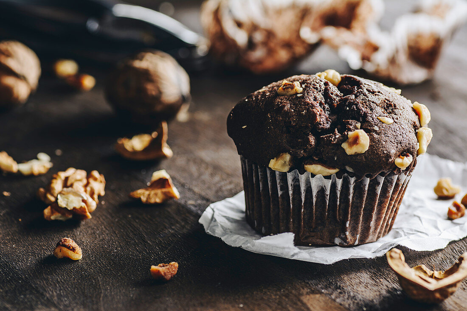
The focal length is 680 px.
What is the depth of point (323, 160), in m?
0.245
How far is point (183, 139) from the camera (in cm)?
35.1
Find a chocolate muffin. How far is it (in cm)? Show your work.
Location: (326, 156)
Endpoints: (242, 167), (429, 142)
Span in the image = sqrt((429 - 242)^2 + (167 - 142)^2) = 189 px
Real span: about 7.0 cm
Distance = focal length * real span / span in the image = 680 * 7.0 / 189 = 25.2 cm
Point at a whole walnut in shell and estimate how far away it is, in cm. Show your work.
Location: (148, 88)
Endpoints: (105, 94), (188, 82)
Span in the image = sqrt((188 - 105)^2 + (94 - 82)^2) = 84 px
Real span: about 4.3 cm
Distance = focal length * real span / span in the image = 680 * 4.3 / 84 = 34.8 cm
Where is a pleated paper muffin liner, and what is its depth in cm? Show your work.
Location: (322, 204)
Endpoints: (246, 199), (397, 210)
Span in the image = sqrt((397 - 246)^2 + (210 - 199)^2) = 151 px
Real span: about 5.8 cm
Distance = focal length * real span / span in the image = 680 * 5.8 / 151 = 26.1 cm
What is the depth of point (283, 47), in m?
0.406
